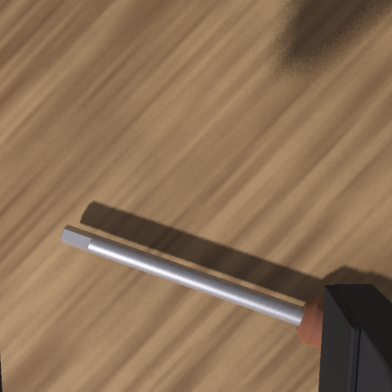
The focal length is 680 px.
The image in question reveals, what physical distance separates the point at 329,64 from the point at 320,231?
0.06 m

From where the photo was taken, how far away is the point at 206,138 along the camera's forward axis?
23.2cm

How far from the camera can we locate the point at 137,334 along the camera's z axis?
0.752 feet

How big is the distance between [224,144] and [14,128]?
0.241 ft

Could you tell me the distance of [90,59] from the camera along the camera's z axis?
0.774 feet

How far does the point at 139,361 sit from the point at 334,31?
0.13 metres

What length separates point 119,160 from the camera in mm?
233

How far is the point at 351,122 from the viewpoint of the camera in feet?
0.75

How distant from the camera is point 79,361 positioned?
0.23m

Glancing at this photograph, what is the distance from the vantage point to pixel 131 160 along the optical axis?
9.17 inches

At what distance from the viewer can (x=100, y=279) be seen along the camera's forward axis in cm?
23.1

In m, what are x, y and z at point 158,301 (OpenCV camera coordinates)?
(-0.012, 0.035, 0.229)

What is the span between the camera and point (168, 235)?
0.23 metres

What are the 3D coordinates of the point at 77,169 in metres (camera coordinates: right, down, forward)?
(-0.041, -0.009, 0.234)

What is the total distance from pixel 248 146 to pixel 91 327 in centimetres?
8.1

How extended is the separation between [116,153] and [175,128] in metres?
0.02

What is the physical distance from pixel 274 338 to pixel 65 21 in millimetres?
129

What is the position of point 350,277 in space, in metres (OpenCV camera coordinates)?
(0.051, 0.027, 0.226)
